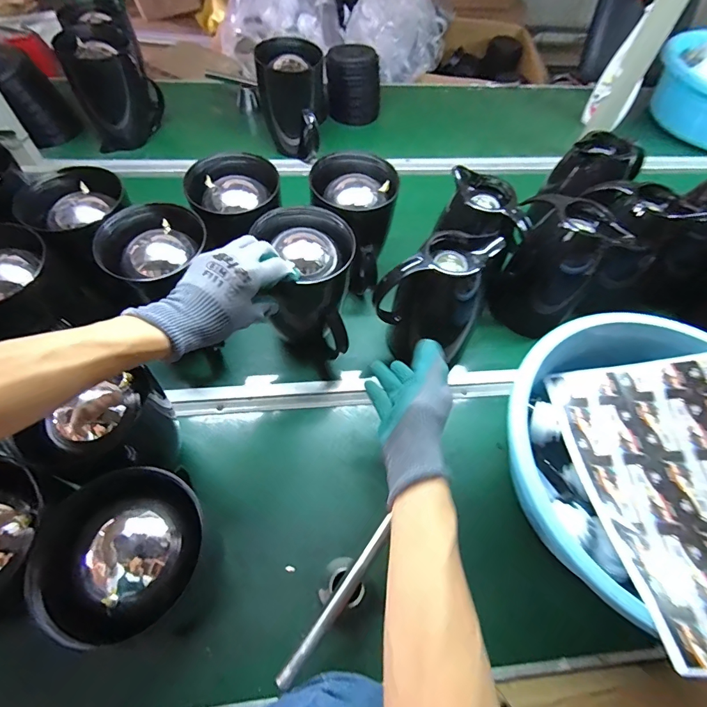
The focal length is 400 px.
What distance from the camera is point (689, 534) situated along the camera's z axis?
42.6 cm

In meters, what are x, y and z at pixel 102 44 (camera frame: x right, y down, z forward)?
(-0.464, -0.572, 0.746)

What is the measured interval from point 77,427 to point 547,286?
0.64 metres

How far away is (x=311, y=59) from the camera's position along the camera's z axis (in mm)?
779

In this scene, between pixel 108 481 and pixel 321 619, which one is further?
pixel 321 619

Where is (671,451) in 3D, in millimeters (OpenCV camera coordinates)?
(381, 117, 483)

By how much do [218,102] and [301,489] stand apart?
1.00m

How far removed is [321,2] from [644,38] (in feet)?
3.90

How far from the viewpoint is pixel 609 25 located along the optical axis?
1466mm

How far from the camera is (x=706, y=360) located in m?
0.53

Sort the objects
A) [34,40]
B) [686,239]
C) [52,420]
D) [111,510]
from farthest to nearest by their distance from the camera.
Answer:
[34,40], [686,239], [52,420], [111,510]

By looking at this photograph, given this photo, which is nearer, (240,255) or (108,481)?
(108,481)

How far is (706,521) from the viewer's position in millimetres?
436

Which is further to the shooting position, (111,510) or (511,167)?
(511,167)

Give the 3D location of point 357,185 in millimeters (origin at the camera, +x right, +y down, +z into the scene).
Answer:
(5, -253, 607)

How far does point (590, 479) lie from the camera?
0.47 m

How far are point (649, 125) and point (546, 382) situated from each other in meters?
1.11

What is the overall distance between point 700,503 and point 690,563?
0.245ft

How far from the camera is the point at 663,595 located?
382 millimetres

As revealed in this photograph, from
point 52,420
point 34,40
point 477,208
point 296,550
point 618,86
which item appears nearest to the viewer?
point 52,420

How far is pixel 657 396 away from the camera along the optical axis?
52.4 cm

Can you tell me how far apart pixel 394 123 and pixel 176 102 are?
1.717ft

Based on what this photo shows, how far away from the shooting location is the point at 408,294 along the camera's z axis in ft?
1.85
